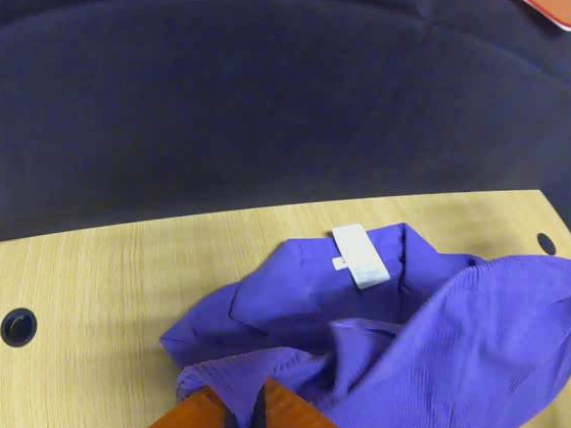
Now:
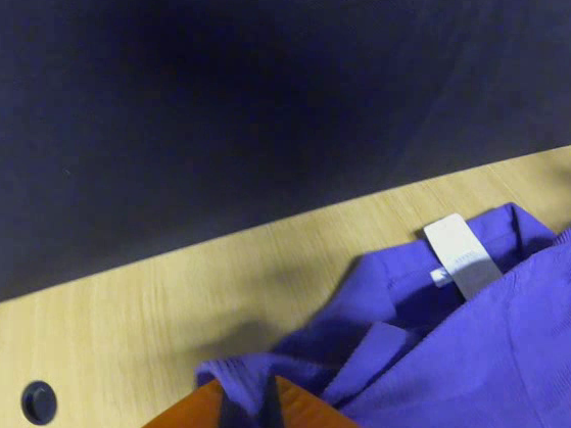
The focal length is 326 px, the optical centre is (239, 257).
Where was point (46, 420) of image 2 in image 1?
[20, 342]
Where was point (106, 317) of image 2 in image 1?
[90, 261]
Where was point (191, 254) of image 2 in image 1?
[163, 223]
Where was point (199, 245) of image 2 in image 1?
[173, 216]
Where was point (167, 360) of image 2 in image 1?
[134, 295]
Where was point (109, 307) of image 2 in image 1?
[94, 255]
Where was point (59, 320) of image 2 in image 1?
[48, 261]
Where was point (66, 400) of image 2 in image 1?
[43, 325]
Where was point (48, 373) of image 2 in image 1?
[30, 302]
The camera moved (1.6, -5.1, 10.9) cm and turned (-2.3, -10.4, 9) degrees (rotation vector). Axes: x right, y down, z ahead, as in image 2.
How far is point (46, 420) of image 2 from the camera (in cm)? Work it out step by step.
Same point in image 1: (20, 342)
Lens distortion: too large to triangulate
Depth: about 24.8 cm
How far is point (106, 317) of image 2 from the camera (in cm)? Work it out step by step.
Same point in image 1: (90, 261)
Lens distortion: too large to triangulate
Depth: about 28.6 cm
